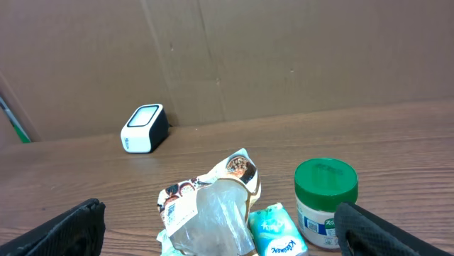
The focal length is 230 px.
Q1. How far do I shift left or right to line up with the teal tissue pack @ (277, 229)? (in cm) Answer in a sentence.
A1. To line the gripper up with the teal tissue pack @ (277, 229), it needs to move 5.9 cm right.

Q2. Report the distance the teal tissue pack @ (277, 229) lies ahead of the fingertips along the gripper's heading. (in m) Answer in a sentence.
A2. The axial distance from the jaws to the teal tissue pack @ (277, 229) is 0.121 m.

